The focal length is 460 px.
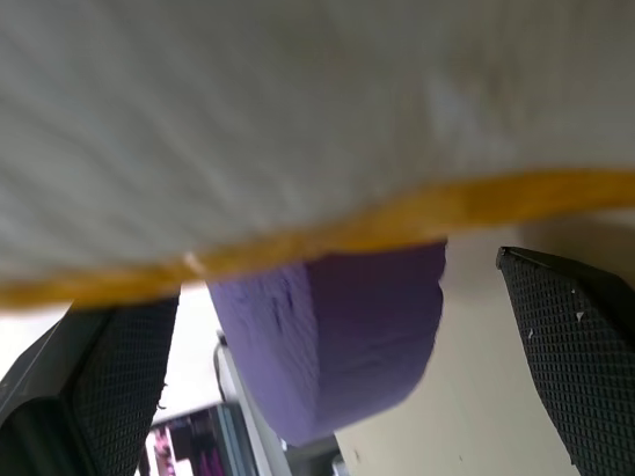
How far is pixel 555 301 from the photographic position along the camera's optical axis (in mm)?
80

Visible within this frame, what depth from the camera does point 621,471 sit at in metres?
0.07

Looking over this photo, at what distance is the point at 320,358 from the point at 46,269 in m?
0.04

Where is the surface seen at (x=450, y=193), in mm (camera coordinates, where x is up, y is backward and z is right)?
(7, -70, 20)

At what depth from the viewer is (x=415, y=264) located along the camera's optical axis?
0.08 meters

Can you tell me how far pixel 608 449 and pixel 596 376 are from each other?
0.01 m

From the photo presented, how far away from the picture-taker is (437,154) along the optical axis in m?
0.06

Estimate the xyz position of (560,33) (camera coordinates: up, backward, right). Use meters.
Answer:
(0.025, -0.055, 0.029)

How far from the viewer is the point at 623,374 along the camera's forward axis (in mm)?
65

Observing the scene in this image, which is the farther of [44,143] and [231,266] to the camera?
[231,266]

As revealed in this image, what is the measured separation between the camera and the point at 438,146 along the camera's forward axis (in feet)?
0.20

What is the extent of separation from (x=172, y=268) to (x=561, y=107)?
6.0 cm

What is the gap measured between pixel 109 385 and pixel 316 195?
0.04m

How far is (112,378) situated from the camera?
6.7cm

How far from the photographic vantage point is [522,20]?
0.05 meters

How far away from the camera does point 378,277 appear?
0.250 ft

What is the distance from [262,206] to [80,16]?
0.098 ft

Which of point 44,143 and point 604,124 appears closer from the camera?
point 44,143

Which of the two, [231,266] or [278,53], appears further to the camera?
[231,266]

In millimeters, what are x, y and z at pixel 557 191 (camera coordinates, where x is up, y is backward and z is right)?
(8, -79, 41)
